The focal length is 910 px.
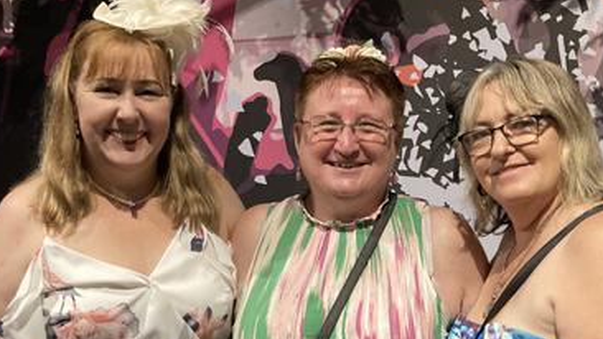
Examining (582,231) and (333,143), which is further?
(333,143)

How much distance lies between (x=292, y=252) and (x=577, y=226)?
675 mm

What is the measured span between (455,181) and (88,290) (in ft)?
3.61

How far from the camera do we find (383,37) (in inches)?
99.5

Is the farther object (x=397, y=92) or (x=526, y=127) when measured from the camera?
(x=397, y=92)

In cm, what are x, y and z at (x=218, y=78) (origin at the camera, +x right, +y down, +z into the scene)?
(-24, -26, 264)

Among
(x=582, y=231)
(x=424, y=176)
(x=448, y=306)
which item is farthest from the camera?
(x=424, y=176)

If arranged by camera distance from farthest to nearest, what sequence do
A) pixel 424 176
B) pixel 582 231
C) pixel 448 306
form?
pixel 424 176, pixel 448 306, pixel 582 231

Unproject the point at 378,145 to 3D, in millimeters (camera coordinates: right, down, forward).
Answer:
(163, -51, 1935)

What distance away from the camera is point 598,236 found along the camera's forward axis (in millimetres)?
1468

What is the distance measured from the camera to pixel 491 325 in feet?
5.28

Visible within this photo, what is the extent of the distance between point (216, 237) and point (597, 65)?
1084 mm

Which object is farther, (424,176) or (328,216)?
(424,176)

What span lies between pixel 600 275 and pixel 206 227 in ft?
3.06

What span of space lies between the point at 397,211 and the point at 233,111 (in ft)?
2.65

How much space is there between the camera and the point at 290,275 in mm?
1946

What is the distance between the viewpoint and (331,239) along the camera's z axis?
1976 mm

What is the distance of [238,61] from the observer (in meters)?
2.63

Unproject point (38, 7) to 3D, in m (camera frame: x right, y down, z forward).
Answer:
(-0.77, -0.47, 2.68)

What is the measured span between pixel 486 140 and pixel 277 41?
107 centimetres

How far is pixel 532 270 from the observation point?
1.58 metres

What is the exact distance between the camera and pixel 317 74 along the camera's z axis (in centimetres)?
200

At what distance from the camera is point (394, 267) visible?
1909mm
